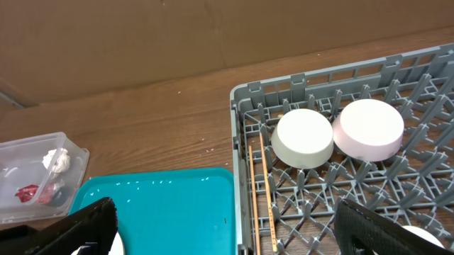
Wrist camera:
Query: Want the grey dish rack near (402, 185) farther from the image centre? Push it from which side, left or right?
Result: left
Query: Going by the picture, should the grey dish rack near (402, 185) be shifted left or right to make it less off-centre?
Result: left
